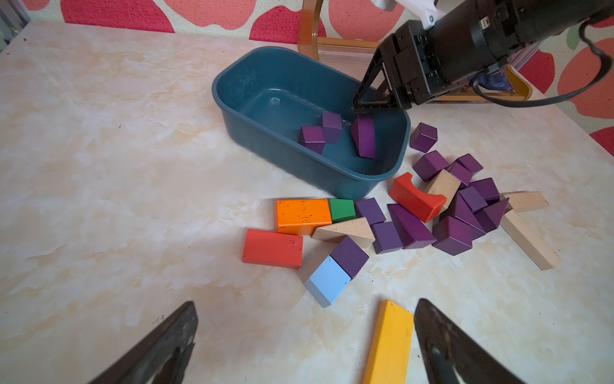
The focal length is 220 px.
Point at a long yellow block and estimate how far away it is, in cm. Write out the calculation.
Pixel: (391, 344)
Endpoints: (371, 341), (409, 350)
Size in pixels = √((409 - 371)² + (350 - 341)²) = 39 px
Actual size ≈ 3.4 cm
Distance from the camera = focal length × actual size / size in pixels = 220 × 3.4 / 39 = 19.2 cm
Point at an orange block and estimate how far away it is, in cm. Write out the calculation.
Pixel: (301, 215)
Endpoints: (277, 218), (330, 216)
Size in pixels = √((330 - 277)² + (218 - 216)²) = 53 px
Actual size ≈ 5.8 cm
Distance from the camera = focal length × actual size / size in pixels = 220 × 5.8 / 53 = 24.1 cm
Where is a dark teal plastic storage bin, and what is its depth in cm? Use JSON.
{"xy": [273, 92], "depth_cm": 36.3}
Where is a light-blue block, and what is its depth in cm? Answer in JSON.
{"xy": [327, 282], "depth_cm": 19.8}
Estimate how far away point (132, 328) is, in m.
0.180
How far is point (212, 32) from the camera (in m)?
0.459
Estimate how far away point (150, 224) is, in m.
0.225
